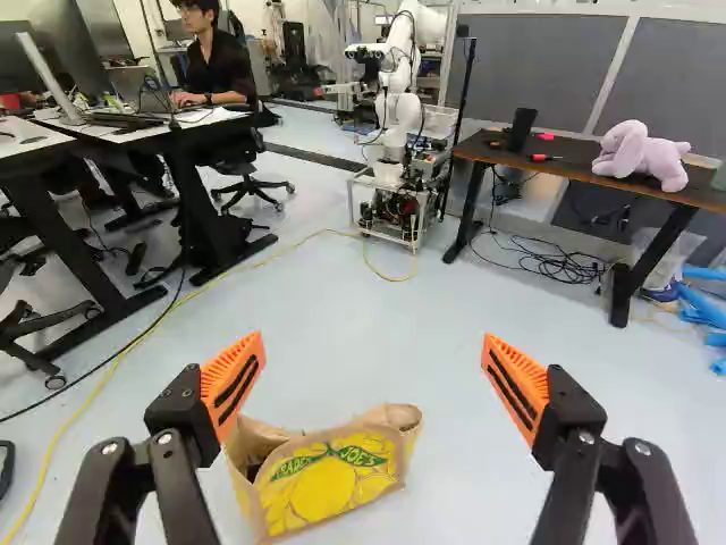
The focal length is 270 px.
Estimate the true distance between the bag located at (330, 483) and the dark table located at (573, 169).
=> 54.4 in
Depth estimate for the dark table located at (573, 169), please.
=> 42.1 in
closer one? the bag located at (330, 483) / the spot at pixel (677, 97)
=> the bag located at (330, 483)
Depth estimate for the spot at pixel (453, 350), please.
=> 46.3 in
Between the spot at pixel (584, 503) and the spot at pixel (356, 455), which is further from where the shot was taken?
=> the spot at pixel (356, 455)
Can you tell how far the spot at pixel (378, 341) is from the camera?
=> 47.5 in
